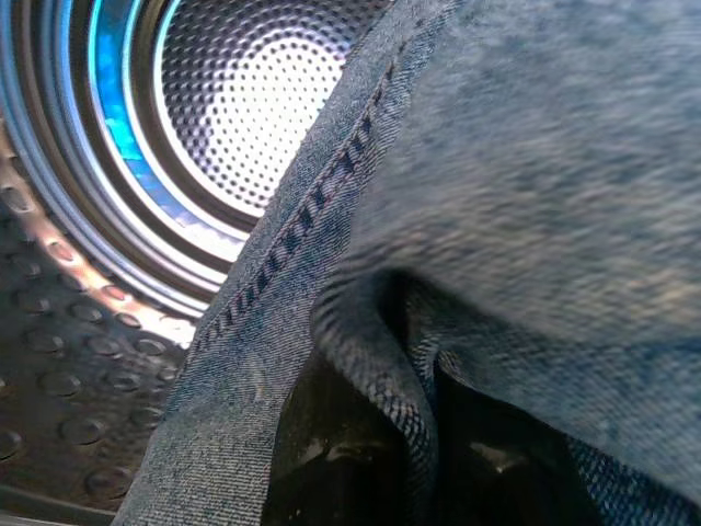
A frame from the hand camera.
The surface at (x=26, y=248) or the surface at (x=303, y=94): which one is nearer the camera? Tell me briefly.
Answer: the surface at (x=26, y=248)
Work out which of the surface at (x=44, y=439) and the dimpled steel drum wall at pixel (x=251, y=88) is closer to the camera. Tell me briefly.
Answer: I'd say the surface at (x=44, y=439).
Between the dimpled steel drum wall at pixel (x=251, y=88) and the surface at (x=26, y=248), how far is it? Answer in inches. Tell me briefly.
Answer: Roughly 11.4 in in a straight line.
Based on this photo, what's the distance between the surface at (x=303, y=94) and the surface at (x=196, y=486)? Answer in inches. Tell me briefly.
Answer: Looks like 20.0 in.
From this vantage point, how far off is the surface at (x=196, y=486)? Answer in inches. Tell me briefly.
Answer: Estimated at 3.8 in.
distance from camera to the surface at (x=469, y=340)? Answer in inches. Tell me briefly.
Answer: Somewhere near 2.4 in.
